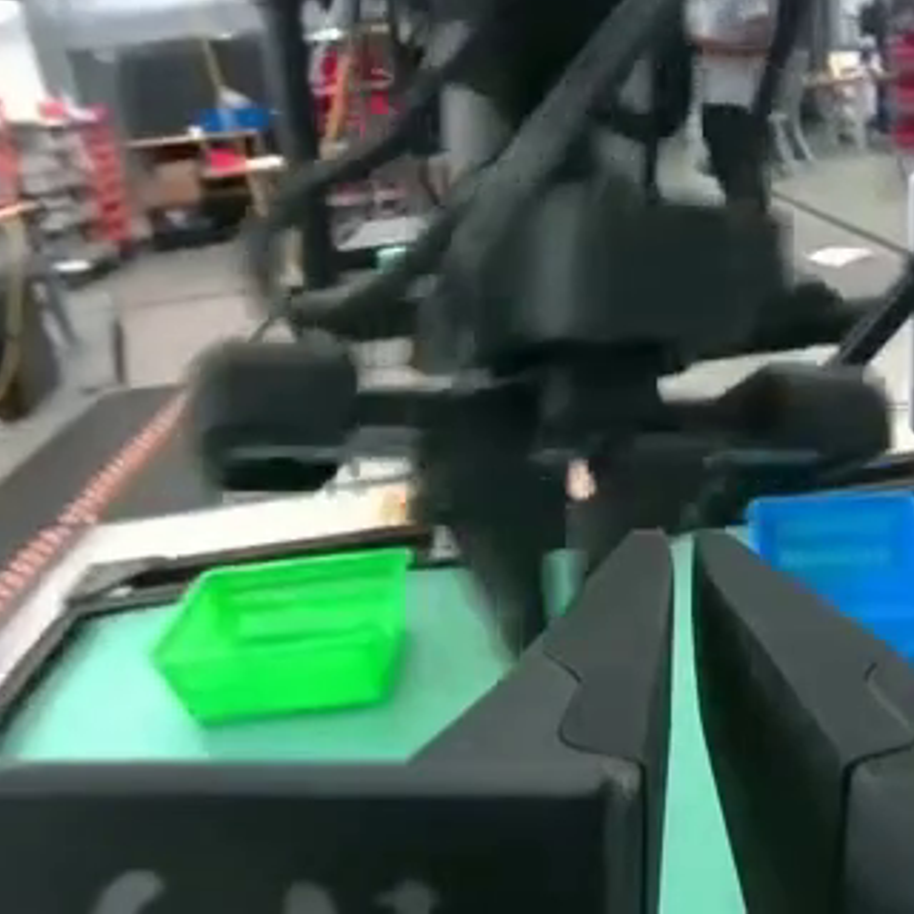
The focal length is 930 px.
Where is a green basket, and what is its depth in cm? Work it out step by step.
Pixel: (267, 658)
Edge pixels: (154, 654), (403, 623)
Size in pixels = sqrt((403 - 154)^2 + (654 - 623)^2) = 251 px
Physical size ≈ 16.1 cm
Depth = focal length * physical size / size in pixels = 930 * 16.1 / 251 = 59.7 cm
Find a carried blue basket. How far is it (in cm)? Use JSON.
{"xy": [846, 541], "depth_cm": 66.6}
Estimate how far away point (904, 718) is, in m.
0.063
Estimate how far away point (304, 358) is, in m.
0.224
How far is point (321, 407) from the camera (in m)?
0.221
